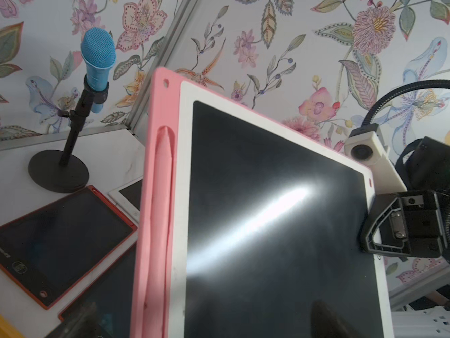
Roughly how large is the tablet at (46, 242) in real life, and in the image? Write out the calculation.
Physical size ≈ 21.6 cm
Endpoints: (9, 276), (101, 193)
Size in pixels = √((101 − 9)² + (276 − 193)²) = 124 px
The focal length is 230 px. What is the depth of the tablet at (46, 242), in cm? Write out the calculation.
Depth = focal length × physical size / size in pixels = 230 × 21.6 / 124 = 40.1 cm
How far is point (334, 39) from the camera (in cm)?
59.0
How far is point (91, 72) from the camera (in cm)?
36.5
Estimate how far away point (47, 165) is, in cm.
46.4
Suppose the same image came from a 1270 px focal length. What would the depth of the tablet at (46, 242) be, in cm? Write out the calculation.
Depth = focal length × physical size / size in pixels = 1270 × 21.6 / 124 = 221.2 cm
